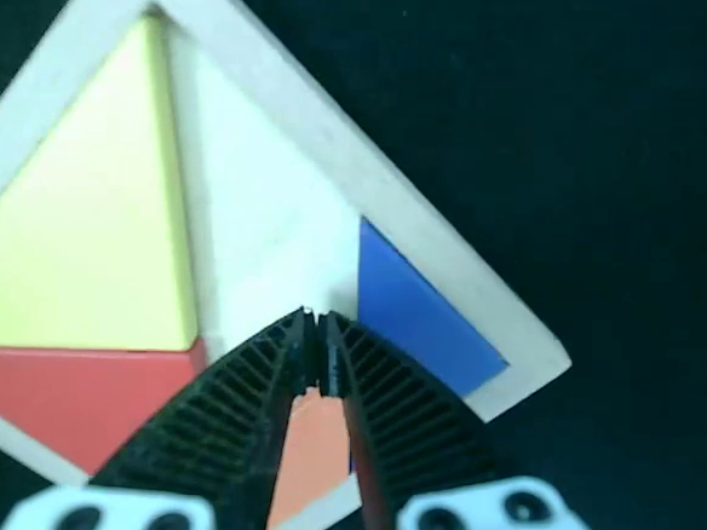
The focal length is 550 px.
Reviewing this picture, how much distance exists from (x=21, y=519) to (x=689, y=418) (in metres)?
0.14

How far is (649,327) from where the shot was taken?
12.7 cm

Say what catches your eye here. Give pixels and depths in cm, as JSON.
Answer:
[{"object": "yellow triangle", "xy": [80, 228], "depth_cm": 11.5}]

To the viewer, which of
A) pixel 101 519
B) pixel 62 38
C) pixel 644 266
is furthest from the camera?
pixel 644 266

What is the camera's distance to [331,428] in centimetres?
13.2

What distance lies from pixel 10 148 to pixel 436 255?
8.8 centimetres

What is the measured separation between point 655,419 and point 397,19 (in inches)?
4.44

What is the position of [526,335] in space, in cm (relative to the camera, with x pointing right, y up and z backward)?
(3.9, -1.6, -12.4)

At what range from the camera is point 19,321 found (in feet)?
0.41

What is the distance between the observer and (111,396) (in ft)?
0.43

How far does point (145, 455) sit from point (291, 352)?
1.36 inches

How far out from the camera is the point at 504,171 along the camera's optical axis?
113mm

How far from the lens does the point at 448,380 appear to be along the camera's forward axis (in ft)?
0.42

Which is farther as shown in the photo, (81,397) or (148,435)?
(81,397)

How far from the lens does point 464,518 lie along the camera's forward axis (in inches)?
2.89

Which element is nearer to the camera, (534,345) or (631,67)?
(631,67)

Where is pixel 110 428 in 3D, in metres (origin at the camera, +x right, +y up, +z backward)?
(-0.059, -0.040, -0.135)

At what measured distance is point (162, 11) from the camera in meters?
0.10
